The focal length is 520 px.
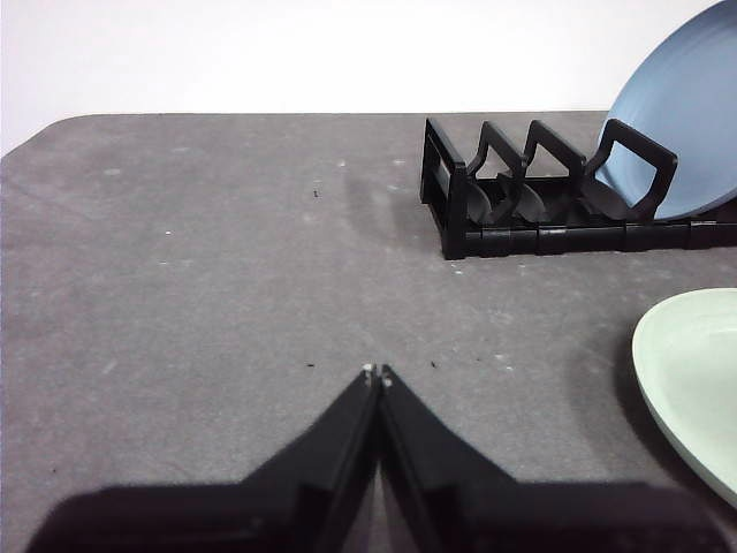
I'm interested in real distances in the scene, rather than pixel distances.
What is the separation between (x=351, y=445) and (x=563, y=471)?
0.199 m

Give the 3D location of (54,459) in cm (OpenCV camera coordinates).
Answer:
(-15.2, 8.6, 24.8)

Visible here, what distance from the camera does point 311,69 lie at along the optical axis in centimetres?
73.3

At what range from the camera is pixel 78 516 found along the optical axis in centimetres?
5.3

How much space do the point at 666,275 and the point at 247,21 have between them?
0.591 m

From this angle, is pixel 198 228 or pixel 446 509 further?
pixel 198 228

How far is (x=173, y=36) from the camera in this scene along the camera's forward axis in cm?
69.1

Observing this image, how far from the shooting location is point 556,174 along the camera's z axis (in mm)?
570

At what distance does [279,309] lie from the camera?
0.354 meters

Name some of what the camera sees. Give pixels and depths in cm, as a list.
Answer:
- rack (552, 196): 50.2 cm

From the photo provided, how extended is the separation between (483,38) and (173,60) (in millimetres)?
424

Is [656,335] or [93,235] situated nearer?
[656,335]

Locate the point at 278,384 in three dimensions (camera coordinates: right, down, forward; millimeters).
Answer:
(-56, 60, 294)

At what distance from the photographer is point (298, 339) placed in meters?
0.327

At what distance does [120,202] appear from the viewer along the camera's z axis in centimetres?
48.5

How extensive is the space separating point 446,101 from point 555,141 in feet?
1.222

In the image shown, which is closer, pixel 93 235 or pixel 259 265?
pixel 259 265

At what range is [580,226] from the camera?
16.78 inches
